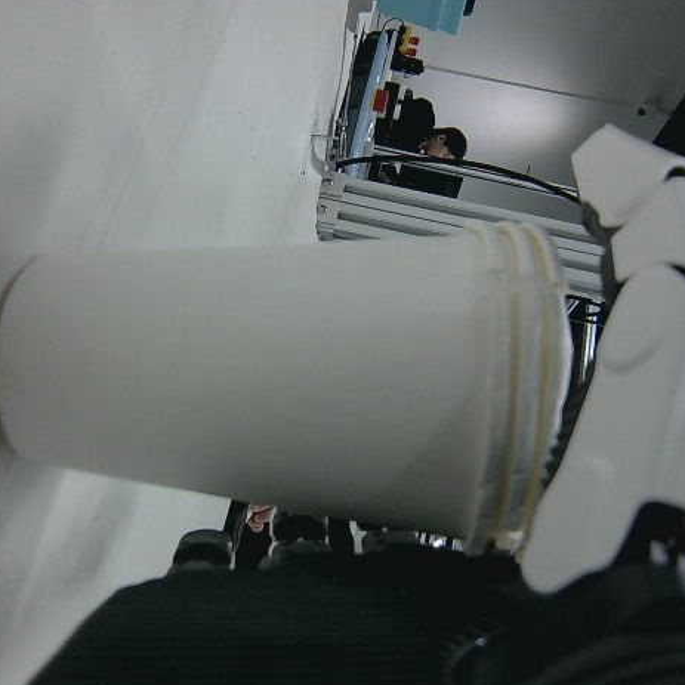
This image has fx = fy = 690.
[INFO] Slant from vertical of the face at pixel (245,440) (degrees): 10°
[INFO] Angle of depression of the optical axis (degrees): 2°
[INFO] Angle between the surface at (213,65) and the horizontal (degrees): 0°
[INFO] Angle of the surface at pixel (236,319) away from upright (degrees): 14°
